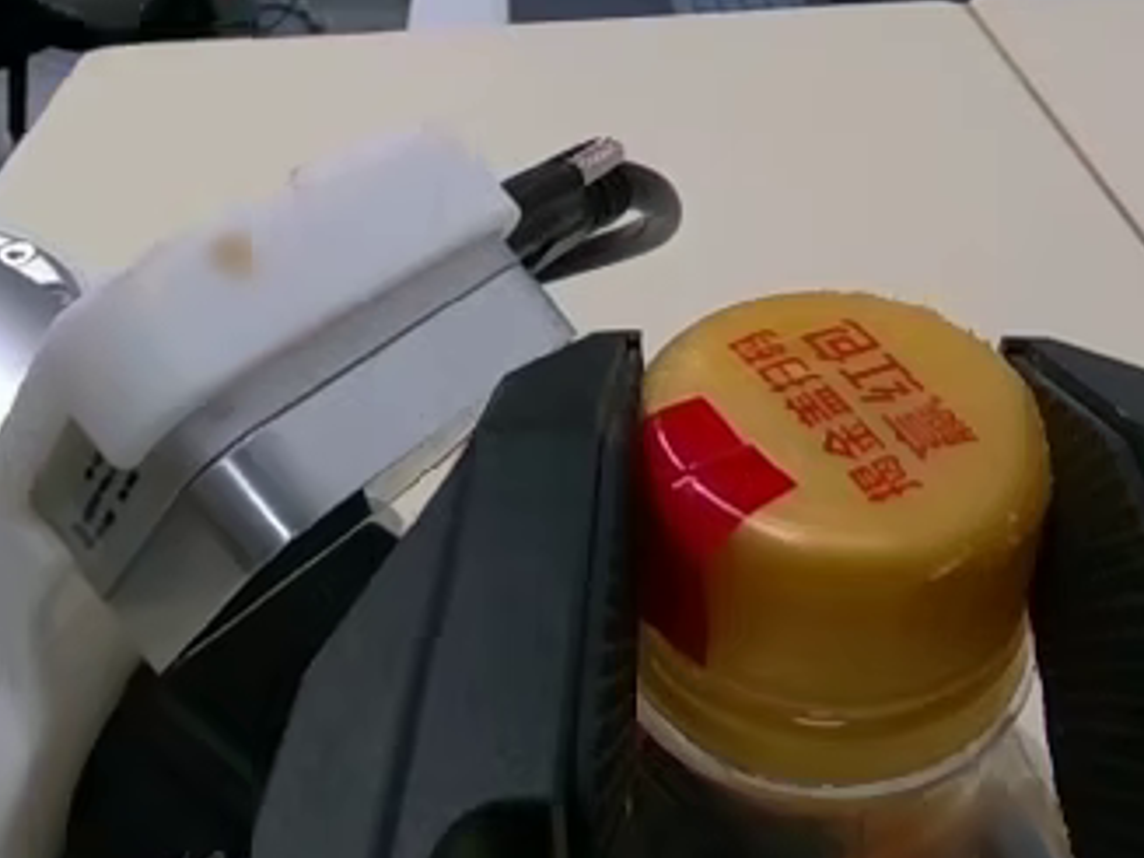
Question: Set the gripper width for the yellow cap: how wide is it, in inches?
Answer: 0.9 inches.

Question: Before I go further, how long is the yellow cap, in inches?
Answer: 1.3 inches.

